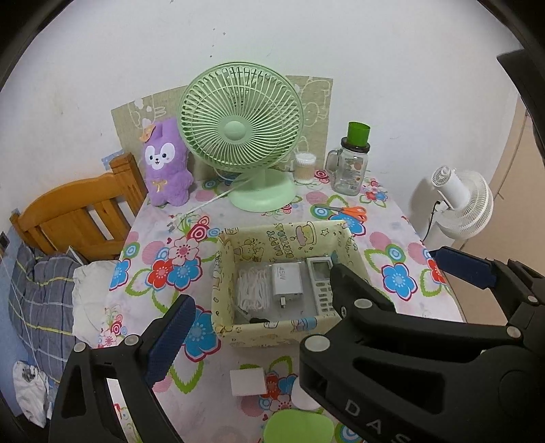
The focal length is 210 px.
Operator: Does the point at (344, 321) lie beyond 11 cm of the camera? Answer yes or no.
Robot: No.
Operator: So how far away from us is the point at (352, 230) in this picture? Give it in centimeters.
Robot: I'd estimate 43.2 cm.
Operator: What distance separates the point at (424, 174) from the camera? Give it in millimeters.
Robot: Close to 663 mm.
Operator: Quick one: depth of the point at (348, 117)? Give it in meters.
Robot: About 0.494 m from the camera.
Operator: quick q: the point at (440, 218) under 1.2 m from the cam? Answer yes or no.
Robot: Yes.
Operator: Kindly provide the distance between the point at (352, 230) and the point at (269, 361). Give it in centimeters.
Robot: Estimated: 31.0 cm.
